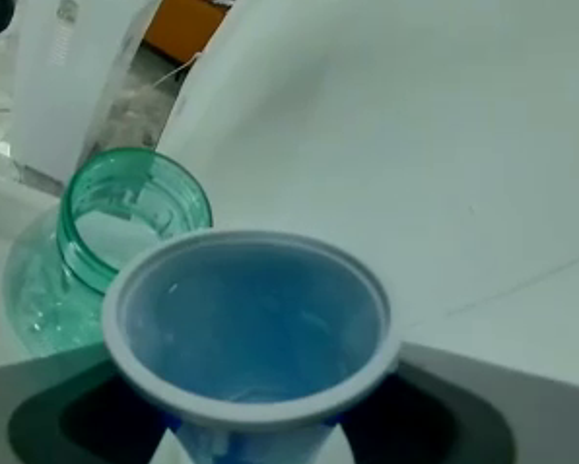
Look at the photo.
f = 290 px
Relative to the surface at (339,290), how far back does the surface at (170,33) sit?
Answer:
1330 millimetres
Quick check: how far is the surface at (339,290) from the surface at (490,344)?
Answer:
69 millimetres
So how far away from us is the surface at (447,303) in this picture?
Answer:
123 millimetres
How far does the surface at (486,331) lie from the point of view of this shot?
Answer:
107 millimetres
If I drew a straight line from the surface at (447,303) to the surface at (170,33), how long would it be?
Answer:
1945 millimetres
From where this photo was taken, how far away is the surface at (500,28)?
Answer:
131 millimetres
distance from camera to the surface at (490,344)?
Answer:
104 millimetres
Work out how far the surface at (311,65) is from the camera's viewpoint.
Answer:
304 millimetres
